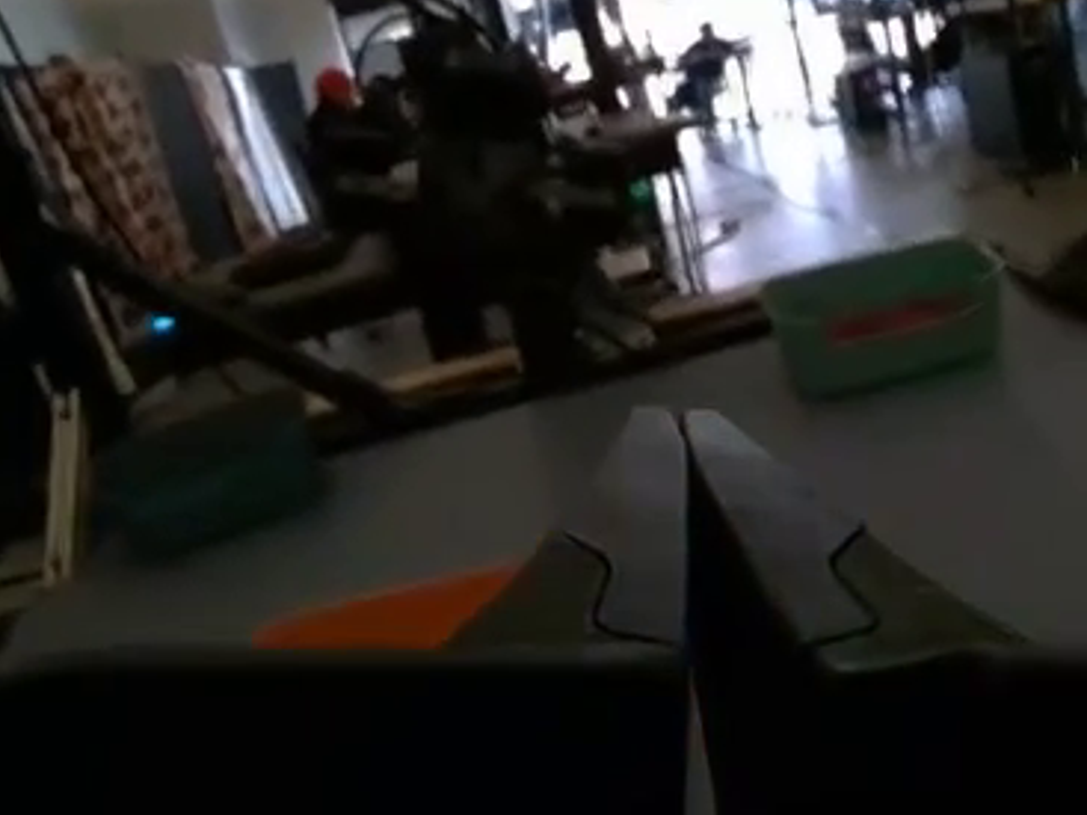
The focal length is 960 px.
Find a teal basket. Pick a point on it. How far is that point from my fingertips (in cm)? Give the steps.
Where the fingertips would meet: pixel (686, 451), depth ≈ 10.9 cm
Teal basket: pixel (179, 502), depth ≈ 65.7 cm
Forward = object depth - fingertip depth = 65.7 - 10.9 = 54.8 cm
Right of the fingertips ≈ -29.6 cm
Down from the fingertips ≈ 12.9 cm
Total distance = sqrt(forward^2 + right^2 + down^2) = sqrt(54.8^2 + (-29.6)^2 + 12.9^2) = 63.6 cm
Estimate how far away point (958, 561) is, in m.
0.430
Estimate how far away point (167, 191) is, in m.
4.612
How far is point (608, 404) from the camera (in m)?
0.726
